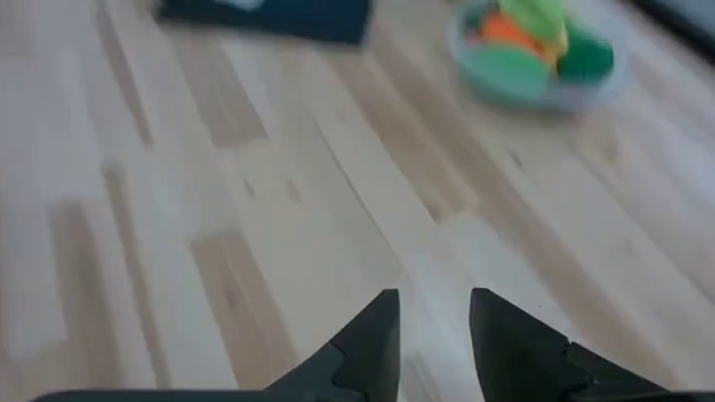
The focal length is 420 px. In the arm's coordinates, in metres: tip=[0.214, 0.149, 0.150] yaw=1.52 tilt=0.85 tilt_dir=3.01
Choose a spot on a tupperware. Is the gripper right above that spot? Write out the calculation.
Tupperware: at (539, 49)
Spot straight below the gripper: (388, 393)
Offset right in the picture ≈ 0.141 m
Offset up in the picture ≈ 0.319 m
Picture right, in the arm's axes = (cos(yaw), sin(yaw)) = (cos(1.52), sin(1.52)) = (0.051, 0.999)
Picture up, in the arm's axes = (-sin(yaw), cos(yaw)) = (-0.999, 0.051)
Move = offset right * picture right + offset up * picture up = 0.141 * (0.051, 0.999) + 0.319 * (-0.999, 0.051) = (-0.311, 0.157) m
Target = tip + move = (0.214, 0.149) + (-0.311, 0.157) = (-0.097, 0.306) m
Length of the move = sqrt((-0.311)^2 + 0.157^2) = 0.348 m
Lined up (within 0.02 m)? 0.348 >= 0.02, so no
